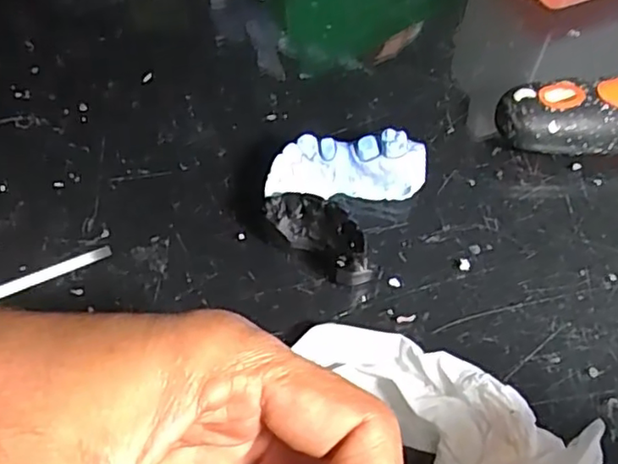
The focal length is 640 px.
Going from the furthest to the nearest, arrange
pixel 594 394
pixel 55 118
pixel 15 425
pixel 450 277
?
pixel 55 118 > pixel 450 277 > pixel 594 394 > pixel 15 425

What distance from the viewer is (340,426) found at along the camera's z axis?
0.489 feet

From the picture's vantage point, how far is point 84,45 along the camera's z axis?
0.299 meters

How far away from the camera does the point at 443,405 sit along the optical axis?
201mm

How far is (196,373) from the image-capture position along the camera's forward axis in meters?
0.148

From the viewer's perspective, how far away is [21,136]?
27.2 centimetres

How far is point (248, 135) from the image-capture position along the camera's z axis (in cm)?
27.0

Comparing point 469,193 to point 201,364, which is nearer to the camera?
point 201,364

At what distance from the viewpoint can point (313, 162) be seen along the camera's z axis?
248 mm

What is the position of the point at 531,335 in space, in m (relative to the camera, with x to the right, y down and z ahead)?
(0.080, 0.037, 0.229)

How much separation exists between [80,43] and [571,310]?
0.245 meters

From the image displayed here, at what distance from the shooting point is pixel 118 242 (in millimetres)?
246

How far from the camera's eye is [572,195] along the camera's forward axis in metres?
0.259

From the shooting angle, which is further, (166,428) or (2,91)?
(2,91)

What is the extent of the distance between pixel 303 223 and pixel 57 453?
126 mm

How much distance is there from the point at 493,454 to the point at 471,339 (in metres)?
0.045

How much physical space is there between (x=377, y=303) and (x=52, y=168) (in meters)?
0.144

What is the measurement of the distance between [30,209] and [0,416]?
14.2cm

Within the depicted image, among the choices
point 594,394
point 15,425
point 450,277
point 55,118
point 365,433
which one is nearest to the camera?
point 15,425

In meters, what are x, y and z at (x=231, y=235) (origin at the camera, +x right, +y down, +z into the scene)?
(-0.030, 0.001, 0.247)

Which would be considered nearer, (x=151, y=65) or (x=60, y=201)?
(x=60, y=201)

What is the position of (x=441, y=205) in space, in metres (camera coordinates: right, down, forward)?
(0.053, -0.011, 0.256)

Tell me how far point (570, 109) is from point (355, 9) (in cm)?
15.4
